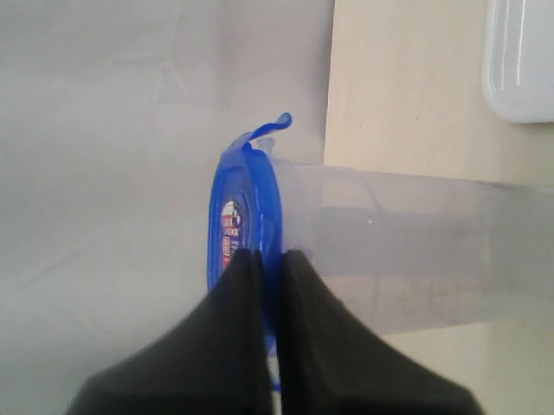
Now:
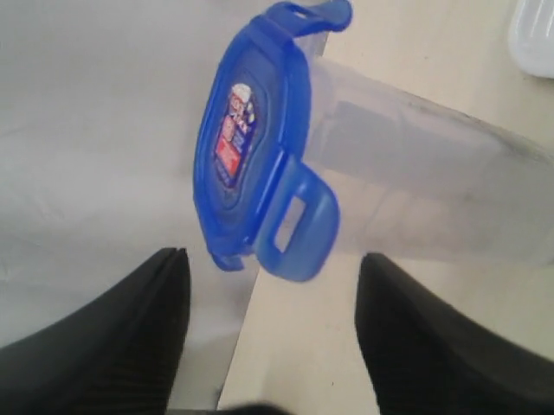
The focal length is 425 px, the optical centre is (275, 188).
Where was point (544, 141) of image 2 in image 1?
[544, 184]
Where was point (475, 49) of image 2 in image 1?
[459, 105]
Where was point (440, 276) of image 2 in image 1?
[482, 336]
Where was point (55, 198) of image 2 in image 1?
[98, 315]
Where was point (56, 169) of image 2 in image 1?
[96, 287]
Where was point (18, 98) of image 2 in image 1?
[55, 229]
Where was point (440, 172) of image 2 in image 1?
[429, 248]
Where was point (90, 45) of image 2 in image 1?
[112, 169]
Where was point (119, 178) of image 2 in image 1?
[154, 284]
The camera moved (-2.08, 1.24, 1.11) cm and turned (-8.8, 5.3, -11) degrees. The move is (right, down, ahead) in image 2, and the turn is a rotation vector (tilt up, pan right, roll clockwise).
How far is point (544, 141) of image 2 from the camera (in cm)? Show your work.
Match in image 1: (544, 184)
Lens distortion: small
Without the rotation = (544, 184) rotated by (8.8, -5.3, 11) degrees = (495, 166)
Parallax in x = 495 − 544 = -49 px
Pixels from centre = 495 − 275 = 220 px
Depth = (focal length × move right − pixels from centre × move ahead) ÷ parallax = (425 × (-2.08) − 220 × 1.11) ÷ (-49) = (-884 − 244.2) ÷ (-49) = -1128.2 ÷ (-49) = 23.0 cm
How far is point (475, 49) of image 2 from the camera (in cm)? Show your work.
Match in image 1: (459, 105)
Lens distortion: small
Without the rotation = (459, 105) rotated by (8.8, -5.3, 11) degrees = (438, 73)
Parallax in x = 438 − 475 = -37 px
Pixels from centre = 438 − 275 = 163 px
Depth = (focal length × move right − pixels from centre × move ahead) ÷ parallax = (425 × (-2.08) − 163 × 1.11) ÷ (-37) = (-884 − 180.93) ÷ (-37) = -1064.93 ÷ (-37) = 28.8 cm
